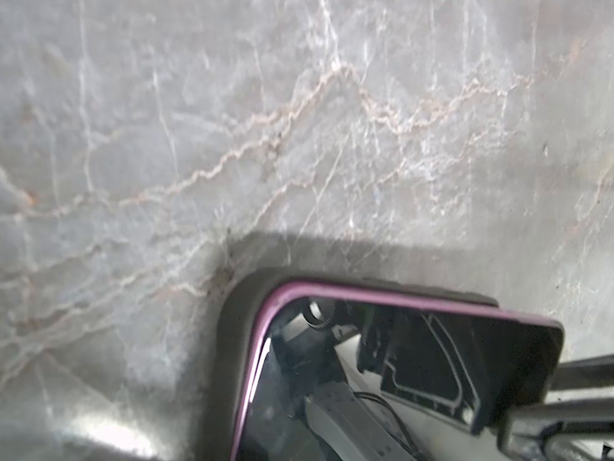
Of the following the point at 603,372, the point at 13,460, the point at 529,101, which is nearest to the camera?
the point at 13,460

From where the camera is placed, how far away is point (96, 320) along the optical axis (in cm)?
7.2

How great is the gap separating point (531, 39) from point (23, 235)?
0.230 meters

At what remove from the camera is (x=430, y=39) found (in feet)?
0.509

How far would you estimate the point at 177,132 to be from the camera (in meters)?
0.084

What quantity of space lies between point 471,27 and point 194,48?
0.417ft

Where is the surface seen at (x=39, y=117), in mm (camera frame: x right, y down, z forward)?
(-46, -18, 64)

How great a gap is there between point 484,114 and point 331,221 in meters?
0.102

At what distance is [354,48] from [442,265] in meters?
0.090

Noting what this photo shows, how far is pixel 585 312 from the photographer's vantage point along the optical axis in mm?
351

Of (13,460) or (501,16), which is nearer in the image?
(13,460)

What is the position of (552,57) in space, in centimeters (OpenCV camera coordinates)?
(11.9, -7.9, 24.2)

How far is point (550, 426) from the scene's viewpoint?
151 millimetres

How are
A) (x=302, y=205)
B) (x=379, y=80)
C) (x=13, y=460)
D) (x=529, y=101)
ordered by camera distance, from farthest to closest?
(x=529, y=101), (x=379, y=80), (x=302, y=205), (x=13, y=460)

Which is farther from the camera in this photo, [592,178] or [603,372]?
[592,178]

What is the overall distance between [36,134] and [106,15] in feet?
0.081

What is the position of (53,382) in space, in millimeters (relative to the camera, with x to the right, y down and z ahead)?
(-47, 26, 66)

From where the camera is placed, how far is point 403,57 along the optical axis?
144 mm

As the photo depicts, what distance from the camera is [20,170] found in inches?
2.44

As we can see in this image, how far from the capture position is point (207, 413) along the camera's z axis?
0.092m

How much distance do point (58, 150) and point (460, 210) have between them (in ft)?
0.512

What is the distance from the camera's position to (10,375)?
0.200 ft

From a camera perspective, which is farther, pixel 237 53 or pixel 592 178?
pixel 592 178
